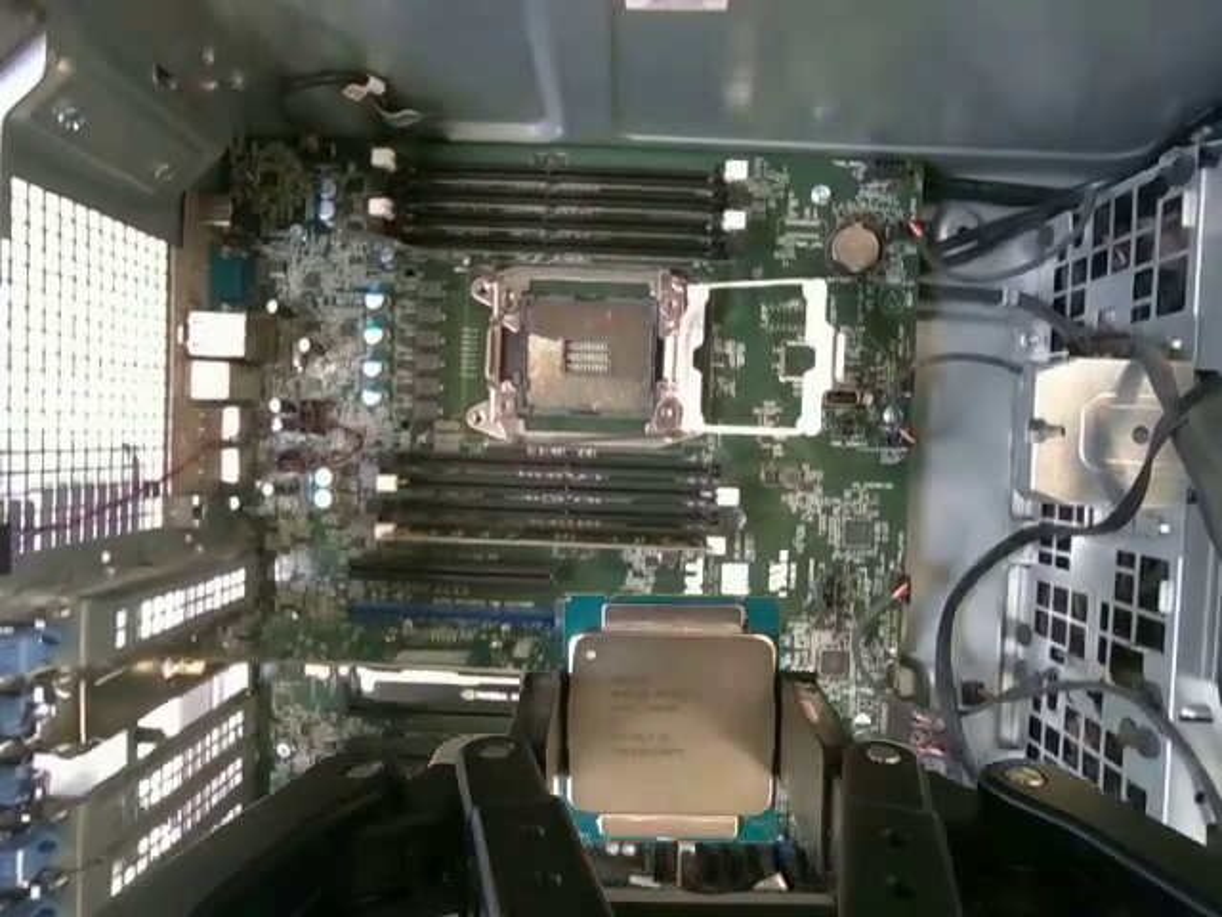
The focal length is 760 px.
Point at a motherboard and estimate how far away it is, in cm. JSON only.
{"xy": [575, 371], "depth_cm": 32.9}
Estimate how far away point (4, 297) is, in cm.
21.7
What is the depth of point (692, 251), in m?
0.324
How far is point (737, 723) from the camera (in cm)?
15.6
